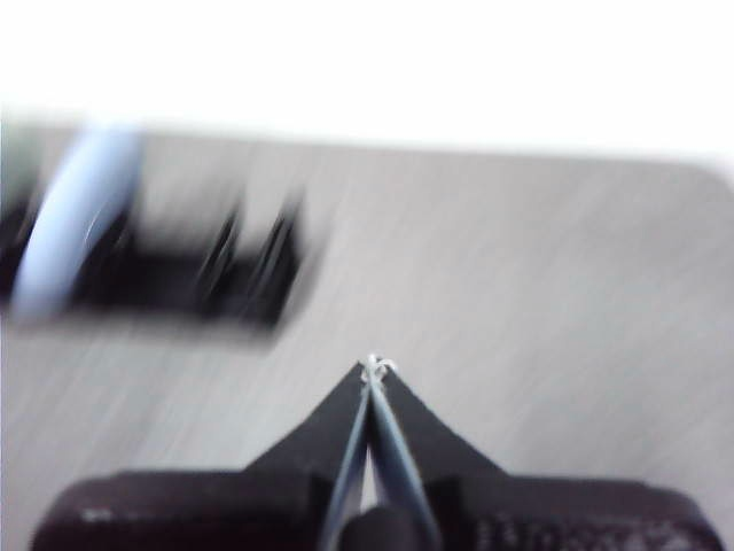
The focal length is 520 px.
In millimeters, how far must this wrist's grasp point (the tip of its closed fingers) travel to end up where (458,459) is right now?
52

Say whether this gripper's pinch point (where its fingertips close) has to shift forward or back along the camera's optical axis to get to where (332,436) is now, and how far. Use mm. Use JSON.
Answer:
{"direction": "back", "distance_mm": 44}

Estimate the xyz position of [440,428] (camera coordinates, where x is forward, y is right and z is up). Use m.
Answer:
(0.095, 0.012, -0.029)

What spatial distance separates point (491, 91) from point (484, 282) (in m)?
0.302

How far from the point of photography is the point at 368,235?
634mm

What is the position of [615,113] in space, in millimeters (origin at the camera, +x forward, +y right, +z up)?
(716, 329, 222)

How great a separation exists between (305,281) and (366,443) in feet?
1.520

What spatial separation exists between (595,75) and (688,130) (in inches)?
6.29

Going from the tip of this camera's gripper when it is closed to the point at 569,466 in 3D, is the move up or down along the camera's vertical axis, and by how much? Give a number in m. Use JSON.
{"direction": "down", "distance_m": 0.129}

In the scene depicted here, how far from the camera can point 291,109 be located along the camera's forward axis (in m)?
0.775

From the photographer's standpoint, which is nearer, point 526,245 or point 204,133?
point 526,245

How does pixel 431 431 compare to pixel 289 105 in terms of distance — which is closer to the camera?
pixel 431 431

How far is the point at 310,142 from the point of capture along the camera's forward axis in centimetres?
77.9

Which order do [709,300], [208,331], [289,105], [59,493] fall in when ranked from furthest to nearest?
[289,105], [709,300], [208,331], [59,493]

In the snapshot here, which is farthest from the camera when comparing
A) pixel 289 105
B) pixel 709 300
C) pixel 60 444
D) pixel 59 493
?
pixel 289 105

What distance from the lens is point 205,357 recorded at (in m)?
0.496

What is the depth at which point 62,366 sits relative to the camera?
0.487 metres

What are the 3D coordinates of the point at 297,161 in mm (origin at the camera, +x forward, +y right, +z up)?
(746, -113, 163)

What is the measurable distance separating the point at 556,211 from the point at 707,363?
0.835ft

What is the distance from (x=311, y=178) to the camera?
71.8 centimetres

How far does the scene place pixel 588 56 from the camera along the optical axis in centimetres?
67.1

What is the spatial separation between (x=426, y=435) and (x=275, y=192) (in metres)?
0.636

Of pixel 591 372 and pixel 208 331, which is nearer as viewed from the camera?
pixel 591 372

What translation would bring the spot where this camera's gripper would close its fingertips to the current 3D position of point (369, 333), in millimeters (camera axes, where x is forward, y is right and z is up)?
(388, -6, -34)

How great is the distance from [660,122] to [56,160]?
0.843m

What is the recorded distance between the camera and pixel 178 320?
0.521 metres

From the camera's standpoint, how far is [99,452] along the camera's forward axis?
427 millimetres
